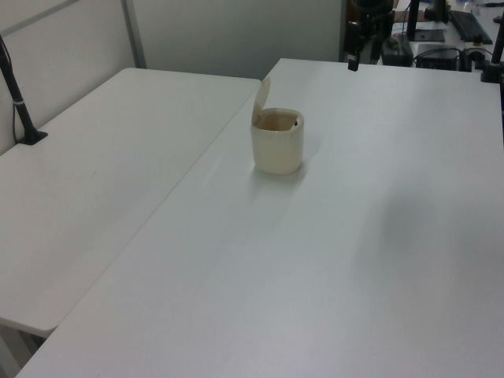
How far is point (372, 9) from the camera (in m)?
0.941
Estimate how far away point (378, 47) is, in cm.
105.1
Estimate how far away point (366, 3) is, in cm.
94.0
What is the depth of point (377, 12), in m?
0.943
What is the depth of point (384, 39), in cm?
104.0
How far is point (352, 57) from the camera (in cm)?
100.2
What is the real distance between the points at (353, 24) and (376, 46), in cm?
12.8
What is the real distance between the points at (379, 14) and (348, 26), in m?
0.064
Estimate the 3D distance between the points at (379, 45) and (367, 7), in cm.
12.3
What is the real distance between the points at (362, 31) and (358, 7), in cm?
4.9
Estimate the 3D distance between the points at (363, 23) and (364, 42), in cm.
3.7
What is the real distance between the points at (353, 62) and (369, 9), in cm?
10.8
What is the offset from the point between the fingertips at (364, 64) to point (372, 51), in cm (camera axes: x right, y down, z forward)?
2.2, -3.3, 1.9
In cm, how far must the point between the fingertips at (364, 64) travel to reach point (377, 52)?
4.4
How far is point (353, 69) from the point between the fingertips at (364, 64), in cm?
4.7
